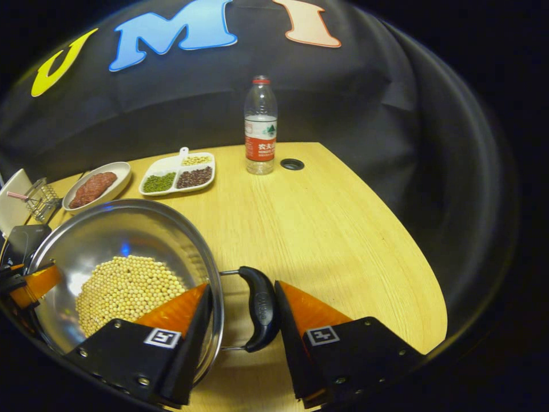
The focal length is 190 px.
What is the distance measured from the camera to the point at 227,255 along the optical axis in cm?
21.1

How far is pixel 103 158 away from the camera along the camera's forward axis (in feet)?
1.176

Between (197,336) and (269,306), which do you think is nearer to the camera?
(197,336)

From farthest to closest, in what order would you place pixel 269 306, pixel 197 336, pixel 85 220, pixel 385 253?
pixel 385 253
pixel 85 220
pixel 269 306
pixel 197 336

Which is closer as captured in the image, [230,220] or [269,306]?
[269,306]

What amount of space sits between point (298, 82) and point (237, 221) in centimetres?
42.7

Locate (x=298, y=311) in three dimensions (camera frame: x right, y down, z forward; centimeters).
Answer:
(1.7, 6.9, 9.1)

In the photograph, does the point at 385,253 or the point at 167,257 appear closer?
the point at 167,257

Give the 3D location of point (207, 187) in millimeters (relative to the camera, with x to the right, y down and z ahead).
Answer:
(-122, -38, 320)

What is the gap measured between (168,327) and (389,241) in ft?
0.972

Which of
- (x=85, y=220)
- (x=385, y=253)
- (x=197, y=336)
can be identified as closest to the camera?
(x=197, y=336)

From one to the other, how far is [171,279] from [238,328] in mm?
92

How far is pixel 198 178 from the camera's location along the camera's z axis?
1.051 feet

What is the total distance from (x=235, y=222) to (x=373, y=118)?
56.2cm

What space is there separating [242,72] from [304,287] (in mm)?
502

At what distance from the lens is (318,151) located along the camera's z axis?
19.09 inches

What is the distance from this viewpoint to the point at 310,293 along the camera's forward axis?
7.05 inches

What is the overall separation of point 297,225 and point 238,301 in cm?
14.3

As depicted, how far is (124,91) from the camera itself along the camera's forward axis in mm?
257

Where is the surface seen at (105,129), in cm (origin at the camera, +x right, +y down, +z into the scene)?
(-45.2, -25.5, 30.4)

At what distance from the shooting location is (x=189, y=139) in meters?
0.423

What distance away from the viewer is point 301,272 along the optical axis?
200mm

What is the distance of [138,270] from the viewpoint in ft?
0.519
